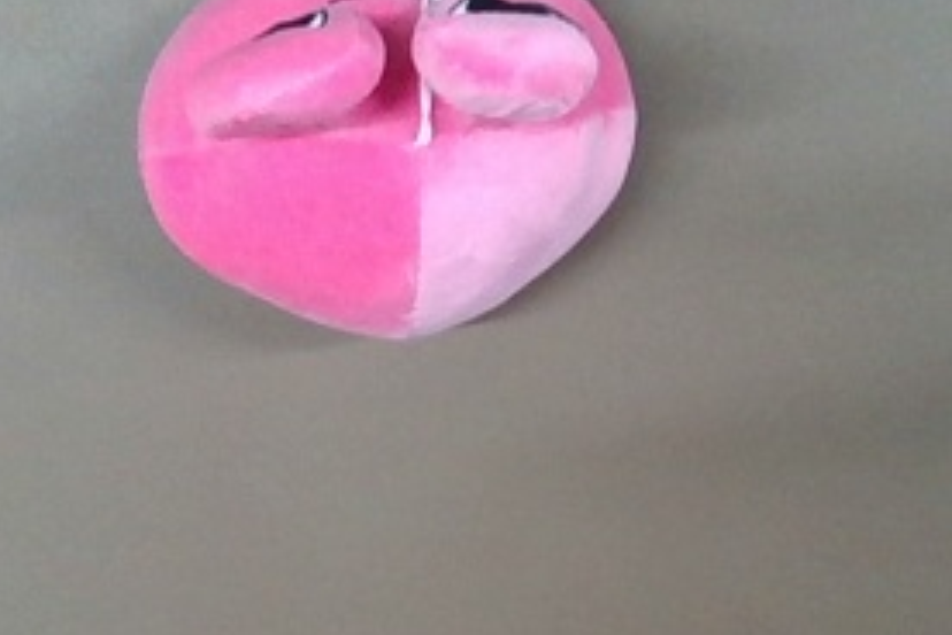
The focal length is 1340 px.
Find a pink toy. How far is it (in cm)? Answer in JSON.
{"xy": [384, 129], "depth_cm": 41.9}
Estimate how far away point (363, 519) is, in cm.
61.6
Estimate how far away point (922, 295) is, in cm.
59.7
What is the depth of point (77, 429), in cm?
60.5
